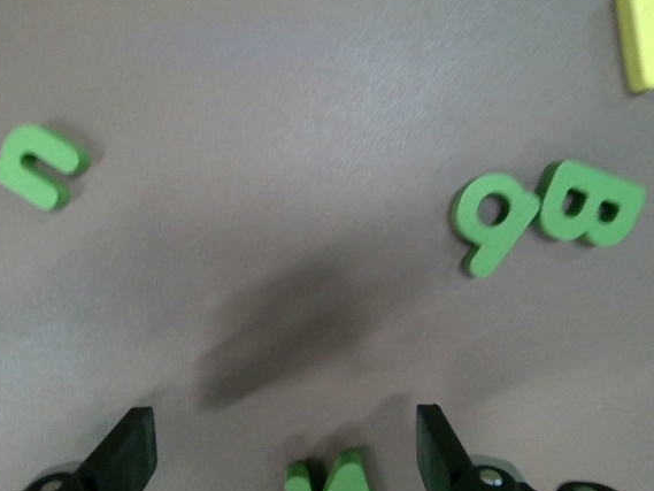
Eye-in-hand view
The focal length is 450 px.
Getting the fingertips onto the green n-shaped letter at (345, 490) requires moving 0.8 inches right, 1.1 inches down and 0.2 inches back.
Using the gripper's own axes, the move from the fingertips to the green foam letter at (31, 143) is 3.3 inches left, 3.8 inches up and 0.3 inches back.
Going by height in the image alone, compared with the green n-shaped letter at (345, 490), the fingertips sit higher.
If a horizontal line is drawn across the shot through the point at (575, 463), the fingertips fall above it.
